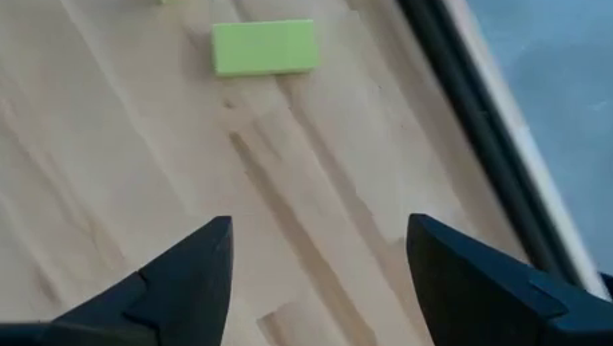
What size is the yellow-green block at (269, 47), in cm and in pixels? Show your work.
Real span ≈ 6.1 cm
Edge pixels: (214, 50), (316, 45)
Span in pixels = sqrt((316 - 214)^2 + (50 - 45)^2) = 102 px
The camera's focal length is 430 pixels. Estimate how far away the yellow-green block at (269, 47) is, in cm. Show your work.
Depth = focal length * real span / span in pixels = 430 * 6.1 / 102 = 25.7 cm
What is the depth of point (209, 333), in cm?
8.4
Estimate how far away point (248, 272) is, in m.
0.278
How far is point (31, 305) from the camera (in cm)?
25.6
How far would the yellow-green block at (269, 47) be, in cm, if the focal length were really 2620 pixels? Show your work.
Depth = focal length * real span / span in pixels = 2620 * 6.1 / 102 = 156.7 cm
